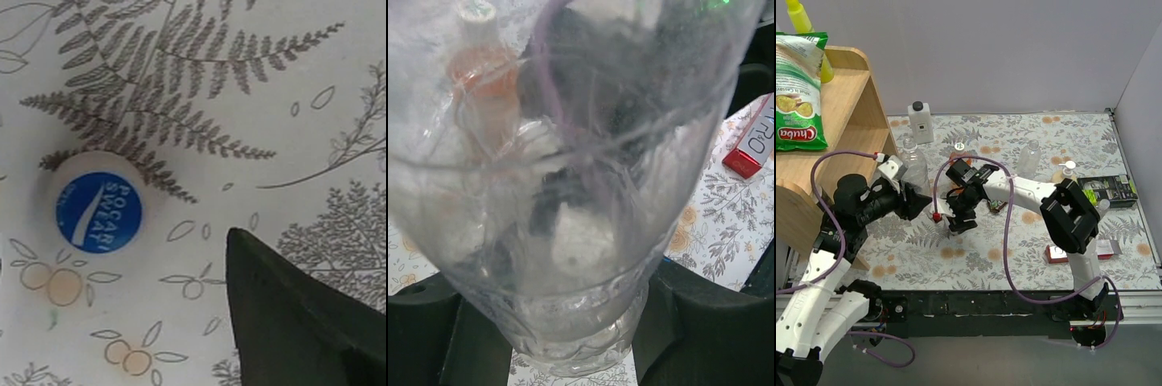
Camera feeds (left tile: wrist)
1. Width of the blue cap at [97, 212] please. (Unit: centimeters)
2.5 cm.
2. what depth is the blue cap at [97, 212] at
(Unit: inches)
6.4 in.
